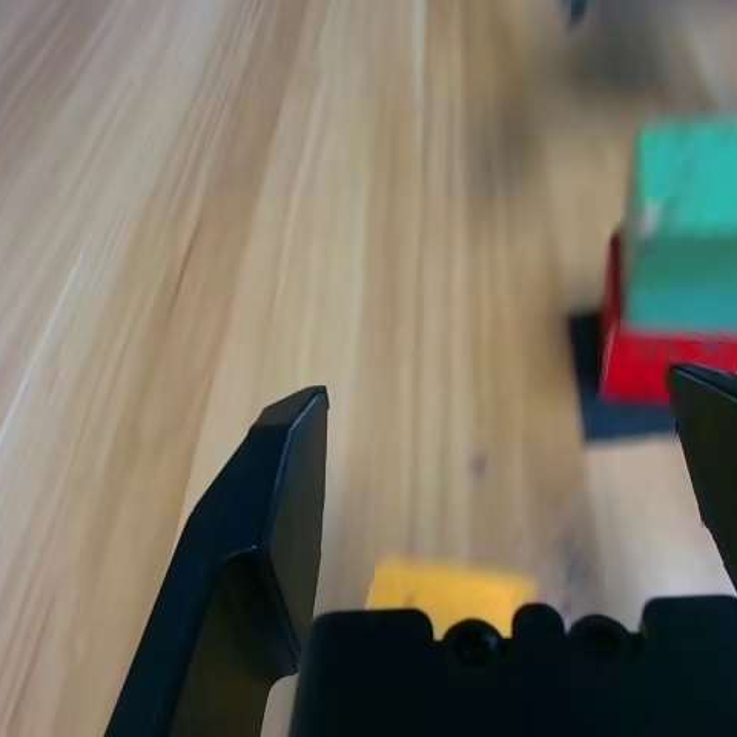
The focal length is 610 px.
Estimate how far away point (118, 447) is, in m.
0.227
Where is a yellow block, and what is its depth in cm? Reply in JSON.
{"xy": [452, 594], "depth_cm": 14.3}
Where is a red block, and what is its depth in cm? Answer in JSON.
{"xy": [636, 360], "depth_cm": 18.6}
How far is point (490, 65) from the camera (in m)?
0.327
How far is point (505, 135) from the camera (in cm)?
29.3
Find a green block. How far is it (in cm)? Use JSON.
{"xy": [725, 221], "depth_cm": 14.1}
